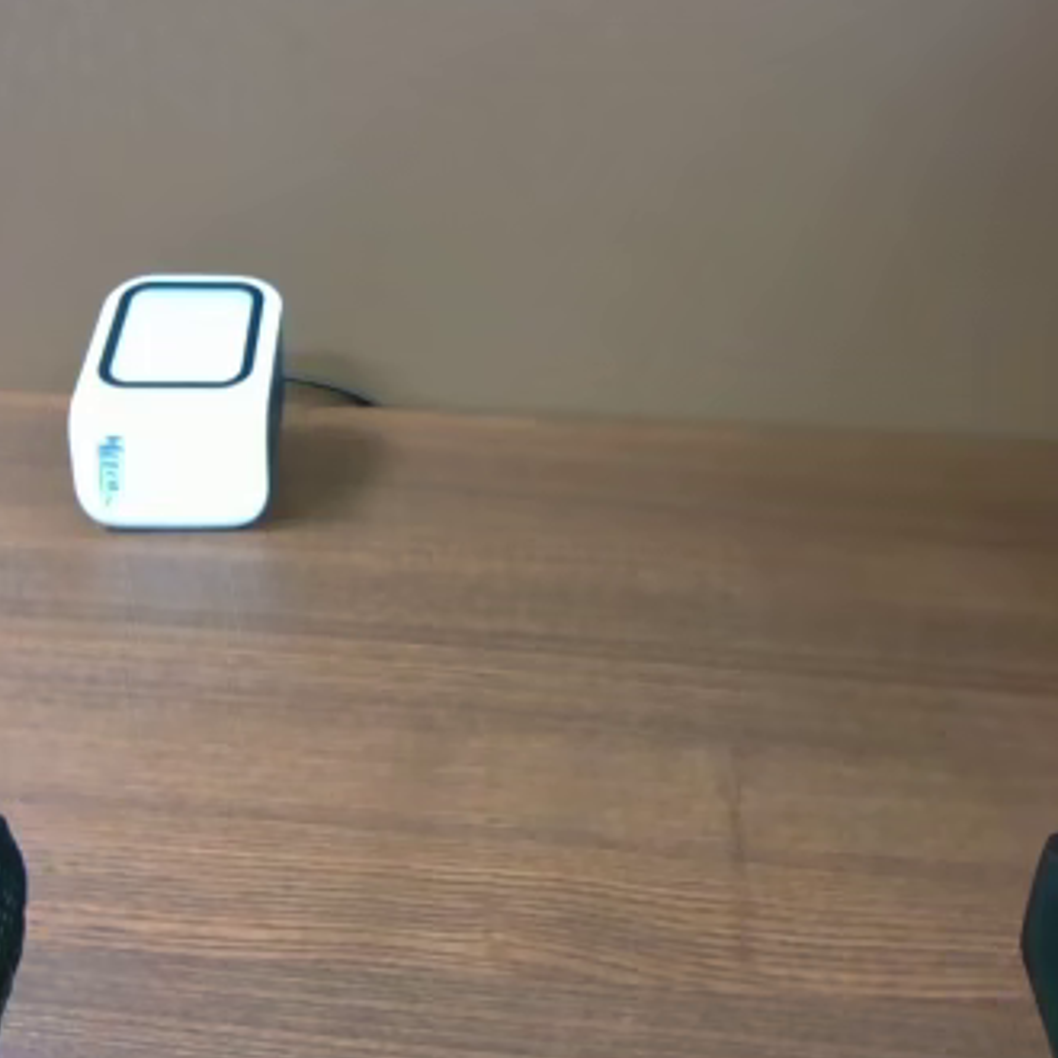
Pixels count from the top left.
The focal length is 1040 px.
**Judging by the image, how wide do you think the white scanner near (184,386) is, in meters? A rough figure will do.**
Around 0.09 metres

